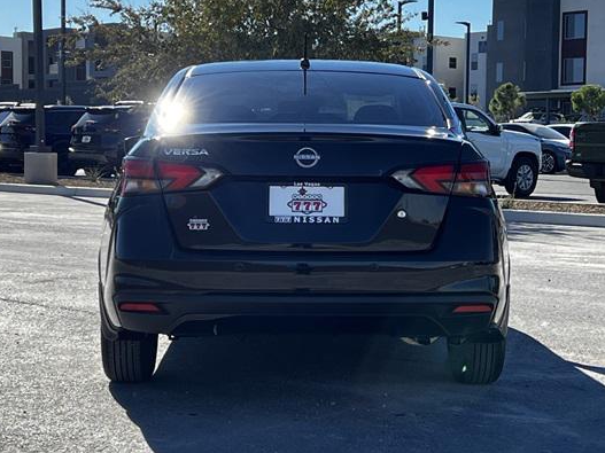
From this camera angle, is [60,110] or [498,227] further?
[60,110]

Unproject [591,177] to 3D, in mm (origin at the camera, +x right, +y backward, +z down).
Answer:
(4647, -17552, -793)

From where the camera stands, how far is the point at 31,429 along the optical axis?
4.72 meters

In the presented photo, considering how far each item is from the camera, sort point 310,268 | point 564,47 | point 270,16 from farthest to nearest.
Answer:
point 564,47 > point 270,16 > point 310,268

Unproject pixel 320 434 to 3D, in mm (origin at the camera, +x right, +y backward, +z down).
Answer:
(78, -4680, 885)

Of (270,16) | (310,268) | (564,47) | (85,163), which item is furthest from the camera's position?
(564,47)

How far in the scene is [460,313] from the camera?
4.87 m

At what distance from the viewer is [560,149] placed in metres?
28.7

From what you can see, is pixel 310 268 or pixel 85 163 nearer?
pixel 310 268

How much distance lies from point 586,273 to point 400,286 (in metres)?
5.28

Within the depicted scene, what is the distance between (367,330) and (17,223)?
10126mm

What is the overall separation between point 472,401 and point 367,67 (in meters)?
2.10

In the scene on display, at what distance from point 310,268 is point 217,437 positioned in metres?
0.81

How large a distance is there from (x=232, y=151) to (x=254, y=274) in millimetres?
559

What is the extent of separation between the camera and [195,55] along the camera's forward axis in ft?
67.1

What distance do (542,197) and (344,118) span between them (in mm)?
15067

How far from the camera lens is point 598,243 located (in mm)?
12186

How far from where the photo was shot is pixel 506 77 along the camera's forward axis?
7307 cm

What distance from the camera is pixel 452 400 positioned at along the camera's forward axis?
525 centimetres

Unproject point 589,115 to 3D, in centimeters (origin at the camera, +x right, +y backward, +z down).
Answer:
(1545, -5878, -599)

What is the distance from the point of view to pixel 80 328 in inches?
273

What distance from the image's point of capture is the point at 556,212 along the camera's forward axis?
15102 mm
